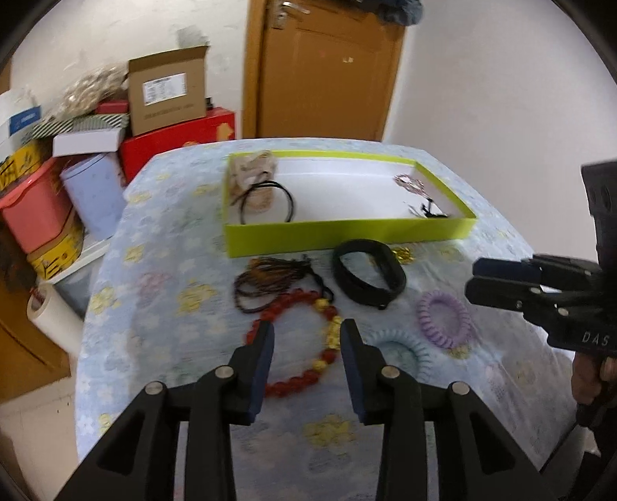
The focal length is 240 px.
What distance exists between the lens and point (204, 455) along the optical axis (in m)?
0.039

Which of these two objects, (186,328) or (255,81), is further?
(255,81)

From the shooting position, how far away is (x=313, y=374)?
0.414 ft

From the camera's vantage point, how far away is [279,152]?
0.940 ft

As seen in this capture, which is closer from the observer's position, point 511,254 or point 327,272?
point 327,272

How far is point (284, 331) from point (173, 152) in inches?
15.02

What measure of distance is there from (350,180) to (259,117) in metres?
0.776

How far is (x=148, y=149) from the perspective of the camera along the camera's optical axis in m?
0.561

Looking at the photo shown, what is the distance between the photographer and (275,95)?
0.833 m

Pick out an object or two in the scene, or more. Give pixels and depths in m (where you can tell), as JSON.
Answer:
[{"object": "green tray", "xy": [348, 232], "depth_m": 0.200}, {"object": "black band", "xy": [368, 275]}]

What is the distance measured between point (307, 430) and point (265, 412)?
26mm

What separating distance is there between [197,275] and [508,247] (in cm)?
39.8

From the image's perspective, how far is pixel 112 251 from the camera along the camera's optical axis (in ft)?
0.587

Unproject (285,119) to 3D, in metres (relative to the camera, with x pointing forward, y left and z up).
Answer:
(0.940, 0.098, 0.578)

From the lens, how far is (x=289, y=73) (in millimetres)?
788

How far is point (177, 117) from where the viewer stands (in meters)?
0.574

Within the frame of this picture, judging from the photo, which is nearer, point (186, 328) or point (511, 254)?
point (186, 328)

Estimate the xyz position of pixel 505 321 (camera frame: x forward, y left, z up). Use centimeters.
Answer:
(17.0, -19.5, -6.7)
